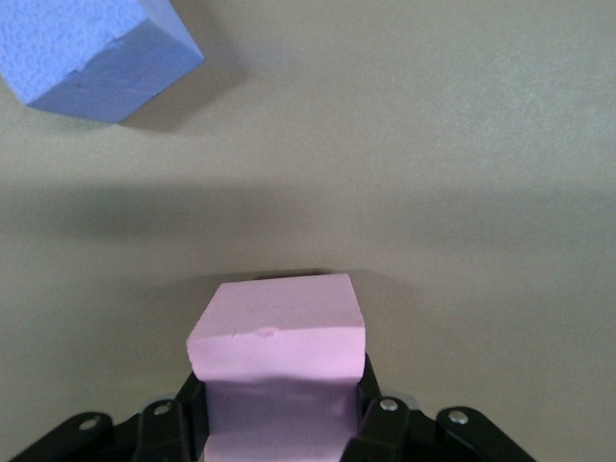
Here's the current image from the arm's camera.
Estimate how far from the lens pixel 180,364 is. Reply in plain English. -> Around 8.5 inches.
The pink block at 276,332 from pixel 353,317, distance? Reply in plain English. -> ~1.1 inches
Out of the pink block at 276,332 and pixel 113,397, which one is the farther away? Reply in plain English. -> Pixel 113,397 lies farther out.
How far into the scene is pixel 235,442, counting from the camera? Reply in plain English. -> 5.2 inches.
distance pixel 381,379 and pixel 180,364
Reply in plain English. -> The distance is about 4.6 inches.
